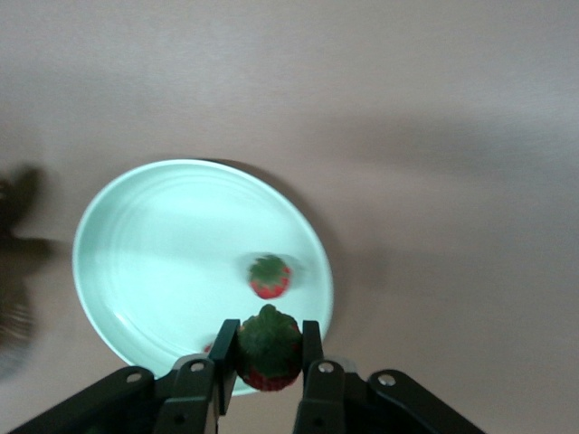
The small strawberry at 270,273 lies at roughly 0.252m from the camera.
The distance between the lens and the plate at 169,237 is 0.278m.
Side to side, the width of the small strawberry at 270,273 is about 0.030m.
